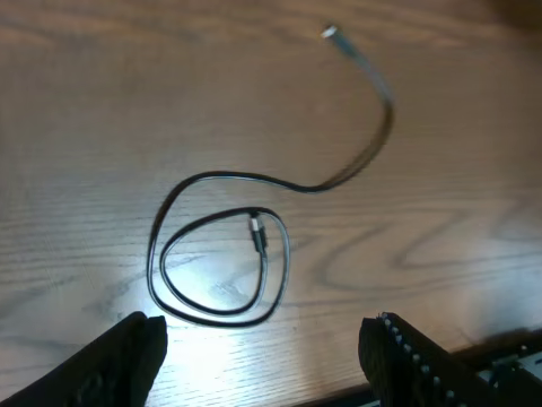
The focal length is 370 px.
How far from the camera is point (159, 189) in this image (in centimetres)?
30.9

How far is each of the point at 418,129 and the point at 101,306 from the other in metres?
0.349

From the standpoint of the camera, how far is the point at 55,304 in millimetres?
303

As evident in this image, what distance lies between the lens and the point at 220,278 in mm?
347

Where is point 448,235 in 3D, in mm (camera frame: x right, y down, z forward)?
(207, 37, 429)

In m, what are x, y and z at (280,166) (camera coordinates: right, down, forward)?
(0.009, -0.034, 0.340)

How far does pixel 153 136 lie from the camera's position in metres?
0.297

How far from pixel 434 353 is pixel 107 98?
0.283 m

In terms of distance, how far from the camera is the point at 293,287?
0.375m

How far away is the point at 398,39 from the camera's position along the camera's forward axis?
0.349m

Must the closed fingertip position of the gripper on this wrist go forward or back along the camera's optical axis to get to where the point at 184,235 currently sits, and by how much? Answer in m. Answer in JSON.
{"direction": "forward", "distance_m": 0.229}

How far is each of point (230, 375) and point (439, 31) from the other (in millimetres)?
405

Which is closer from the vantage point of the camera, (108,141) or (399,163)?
(108,141)

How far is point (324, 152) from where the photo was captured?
0.351 metres

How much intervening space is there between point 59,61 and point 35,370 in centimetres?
25.6

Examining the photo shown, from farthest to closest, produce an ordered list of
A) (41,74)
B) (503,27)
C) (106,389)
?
1. (503,27)
2. (41,74)
3. (106,389)

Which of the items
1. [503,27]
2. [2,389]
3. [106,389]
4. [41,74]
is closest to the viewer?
[106,389]

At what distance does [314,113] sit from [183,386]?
11.56 inches

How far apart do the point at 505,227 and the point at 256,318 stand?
0.329 m

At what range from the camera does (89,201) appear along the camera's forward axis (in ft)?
0.961

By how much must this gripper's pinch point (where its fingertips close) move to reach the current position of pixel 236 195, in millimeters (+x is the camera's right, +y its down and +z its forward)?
(-29, -41, 238)

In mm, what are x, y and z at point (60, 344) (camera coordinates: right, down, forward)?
(-182, 122, 312)

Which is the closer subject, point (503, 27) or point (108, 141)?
point (108, 141)

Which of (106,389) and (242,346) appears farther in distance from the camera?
(242,346)

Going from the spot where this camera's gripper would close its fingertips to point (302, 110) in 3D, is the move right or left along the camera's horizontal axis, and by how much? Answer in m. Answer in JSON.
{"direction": "right", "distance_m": 0.031}

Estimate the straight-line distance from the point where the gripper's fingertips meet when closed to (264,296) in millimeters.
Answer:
278

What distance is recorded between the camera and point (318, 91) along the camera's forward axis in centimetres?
33.5
